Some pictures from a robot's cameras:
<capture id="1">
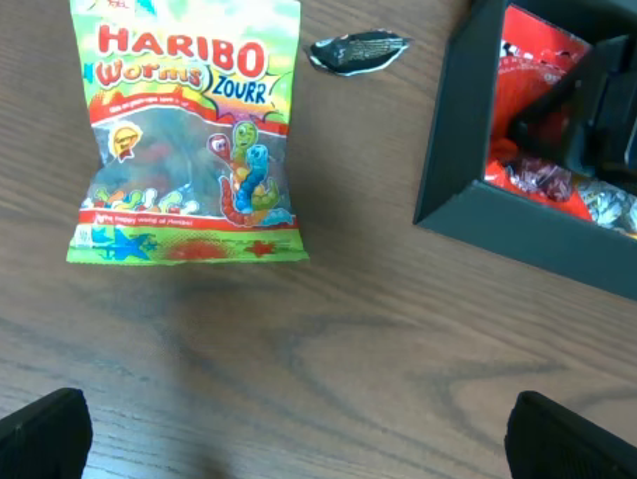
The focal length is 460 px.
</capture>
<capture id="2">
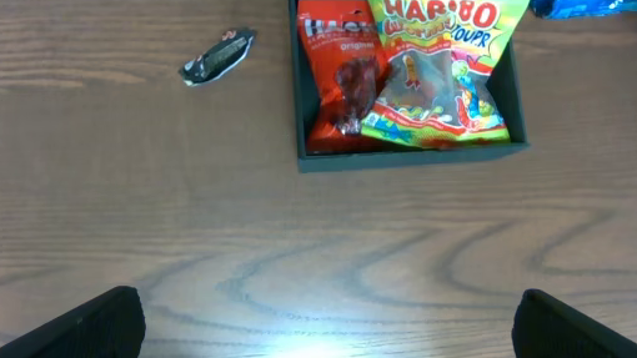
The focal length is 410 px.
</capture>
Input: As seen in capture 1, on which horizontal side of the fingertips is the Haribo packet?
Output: Left.
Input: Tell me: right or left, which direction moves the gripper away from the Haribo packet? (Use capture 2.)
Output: Left.
